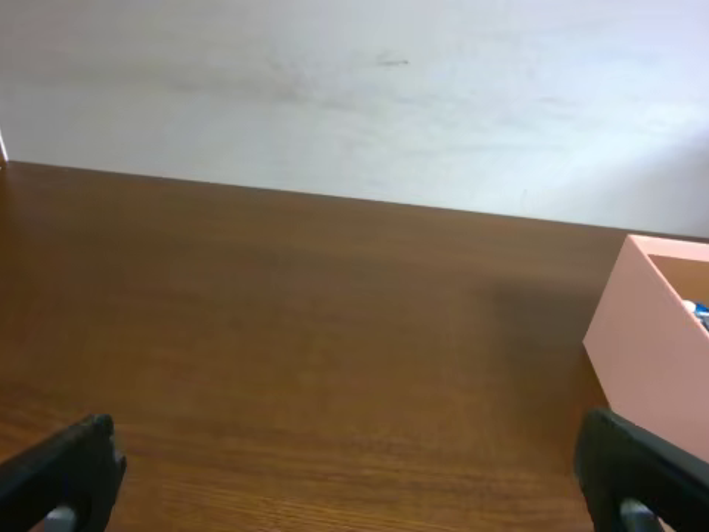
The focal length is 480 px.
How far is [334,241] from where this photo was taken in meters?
0.52

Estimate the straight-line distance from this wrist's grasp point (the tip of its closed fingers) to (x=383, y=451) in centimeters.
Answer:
21.6

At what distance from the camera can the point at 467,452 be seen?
0.30 metres

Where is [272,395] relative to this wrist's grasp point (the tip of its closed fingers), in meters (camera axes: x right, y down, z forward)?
(-0.055, 0.055, 0.233)

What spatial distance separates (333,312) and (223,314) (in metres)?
0.09

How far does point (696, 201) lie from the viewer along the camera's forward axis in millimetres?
590

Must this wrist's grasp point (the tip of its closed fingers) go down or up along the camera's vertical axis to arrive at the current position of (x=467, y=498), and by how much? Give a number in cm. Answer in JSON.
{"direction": "down", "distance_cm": 9.8}

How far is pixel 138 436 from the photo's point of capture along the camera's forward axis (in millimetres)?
290

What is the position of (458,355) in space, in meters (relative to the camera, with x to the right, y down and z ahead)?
(0.082, 0.070, 0.377)

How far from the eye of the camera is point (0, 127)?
0.65 m

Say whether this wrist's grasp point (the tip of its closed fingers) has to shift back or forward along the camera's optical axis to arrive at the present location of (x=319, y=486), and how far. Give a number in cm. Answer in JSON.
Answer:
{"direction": "forward", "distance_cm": 17.5}

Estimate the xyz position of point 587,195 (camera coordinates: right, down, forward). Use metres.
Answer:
(0.293, -0.088, 0.602)

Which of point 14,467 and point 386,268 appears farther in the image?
point 386,268

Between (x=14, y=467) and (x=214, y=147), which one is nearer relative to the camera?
(x=14, y=467)

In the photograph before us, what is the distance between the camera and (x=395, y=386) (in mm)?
343

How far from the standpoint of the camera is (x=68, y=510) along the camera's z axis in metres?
0.08

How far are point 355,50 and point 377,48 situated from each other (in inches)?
1.01

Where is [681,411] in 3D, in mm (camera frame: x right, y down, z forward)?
(181, 80, 263)

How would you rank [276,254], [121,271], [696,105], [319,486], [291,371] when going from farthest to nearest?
[696,105] → [276,254] → [121,271] → [291,371] → [319,486]

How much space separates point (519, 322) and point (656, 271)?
13.1 cm

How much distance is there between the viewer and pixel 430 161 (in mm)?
604

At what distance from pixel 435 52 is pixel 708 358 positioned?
0.42m

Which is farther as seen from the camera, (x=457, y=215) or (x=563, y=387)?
(x=457, y=215)

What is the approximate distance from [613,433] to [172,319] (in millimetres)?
363

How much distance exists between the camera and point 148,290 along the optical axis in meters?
0.42

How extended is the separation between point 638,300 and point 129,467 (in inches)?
13.33

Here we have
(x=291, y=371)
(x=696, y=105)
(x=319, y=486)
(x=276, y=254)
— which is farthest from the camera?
(x=696, y=105)
